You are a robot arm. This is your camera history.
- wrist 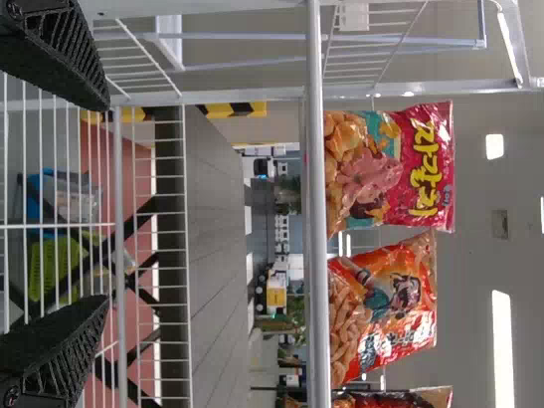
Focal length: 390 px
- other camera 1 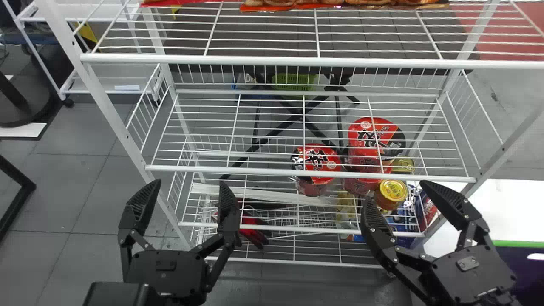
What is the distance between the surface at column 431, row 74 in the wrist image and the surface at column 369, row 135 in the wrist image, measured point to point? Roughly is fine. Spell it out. one hundred twenty-two centimetres
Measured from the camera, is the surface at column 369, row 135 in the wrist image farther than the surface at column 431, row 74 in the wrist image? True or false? false
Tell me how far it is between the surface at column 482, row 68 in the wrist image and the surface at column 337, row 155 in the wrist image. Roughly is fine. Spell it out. one hundred thirty-four centimetres
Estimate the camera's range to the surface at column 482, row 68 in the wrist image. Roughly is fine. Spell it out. one hundred fifty centimetres
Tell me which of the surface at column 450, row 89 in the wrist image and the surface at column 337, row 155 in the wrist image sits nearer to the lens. the surface at column 337, row 155 in the wrist image
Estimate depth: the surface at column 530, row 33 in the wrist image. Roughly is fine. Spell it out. one hundred forty-nine centimetres
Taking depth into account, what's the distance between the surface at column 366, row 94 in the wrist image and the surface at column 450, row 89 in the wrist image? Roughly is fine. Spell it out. twelve centimetres
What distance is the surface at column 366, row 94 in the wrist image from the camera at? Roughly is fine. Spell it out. fifty-five centimetres
